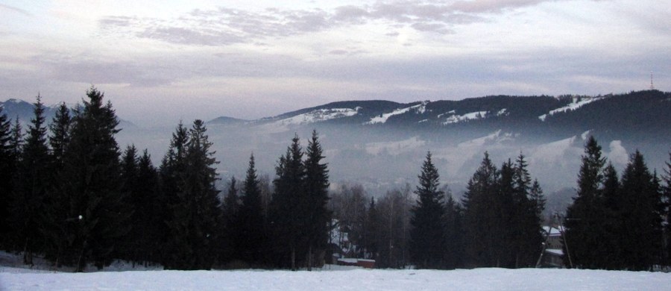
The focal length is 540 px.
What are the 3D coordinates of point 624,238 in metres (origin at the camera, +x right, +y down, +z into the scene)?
(22.14, 7.11, 41.44)

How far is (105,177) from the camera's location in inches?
1232

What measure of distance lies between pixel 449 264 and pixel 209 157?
31960 millimetres

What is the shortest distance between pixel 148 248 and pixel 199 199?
1066 centimetres

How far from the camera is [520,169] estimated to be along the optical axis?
1941 inches

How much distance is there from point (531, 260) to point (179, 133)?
106 ft

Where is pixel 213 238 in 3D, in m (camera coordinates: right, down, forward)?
(-8.25, 6.28, 36.59)

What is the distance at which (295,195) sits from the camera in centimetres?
4541

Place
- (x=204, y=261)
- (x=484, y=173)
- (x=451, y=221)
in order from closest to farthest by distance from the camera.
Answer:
(x=204, y=261), (x=484, y=173), (x=451, y=221)

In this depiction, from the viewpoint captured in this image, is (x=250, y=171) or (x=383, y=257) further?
(x=383, y=257)

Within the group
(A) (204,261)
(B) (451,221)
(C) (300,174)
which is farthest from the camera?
(B) (451,221)

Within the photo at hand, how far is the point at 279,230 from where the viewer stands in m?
45.6

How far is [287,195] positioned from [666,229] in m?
31.8

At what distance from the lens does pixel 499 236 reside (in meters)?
48.5

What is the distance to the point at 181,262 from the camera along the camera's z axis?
116 ft

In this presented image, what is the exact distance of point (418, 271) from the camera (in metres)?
23.5

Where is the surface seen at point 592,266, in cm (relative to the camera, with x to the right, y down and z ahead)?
(1850, 872, 3894)

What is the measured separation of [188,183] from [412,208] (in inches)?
1252

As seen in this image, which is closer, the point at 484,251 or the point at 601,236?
the point at 601,236

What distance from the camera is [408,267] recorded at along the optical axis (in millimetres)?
65125

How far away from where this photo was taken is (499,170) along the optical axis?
173ft

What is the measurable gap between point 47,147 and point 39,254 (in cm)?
908

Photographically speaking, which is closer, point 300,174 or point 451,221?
point 300,174
